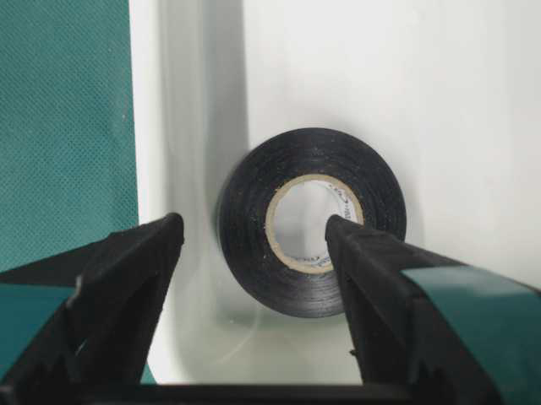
Less than 50 centimeters between the lens and the black tape near [313, 148]? True or false? Answer: true
Which has the lower depth value, the white case near [423, 85] or pixel [510, 296]? Answer: pixel [510, 296]
Calculate the distance from the black tape near [313, 148] to the white case near [423, 85]. Answer: 6.3 centimeters
